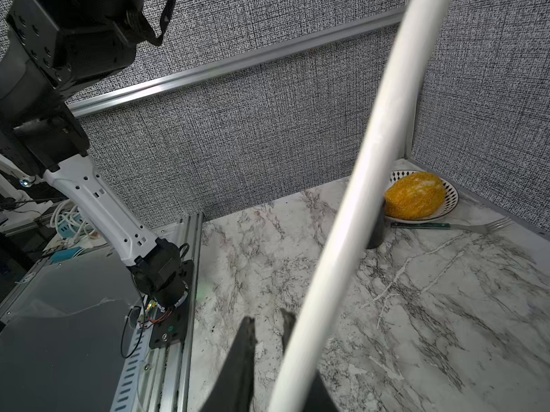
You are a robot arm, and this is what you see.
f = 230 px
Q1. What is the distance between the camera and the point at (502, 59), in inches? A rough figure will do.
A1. 19

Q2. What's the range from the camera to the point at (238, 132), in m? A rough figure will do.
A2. 0.69

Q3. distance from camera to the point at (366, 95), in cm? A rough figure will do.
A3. 72

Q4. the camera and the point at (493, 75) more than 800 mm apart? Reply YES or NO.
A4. NO.

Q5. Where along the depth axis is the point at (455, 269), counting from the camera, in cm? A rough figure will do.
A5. 45

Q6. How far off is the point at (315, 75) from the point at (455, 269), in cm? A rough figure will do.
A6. 56

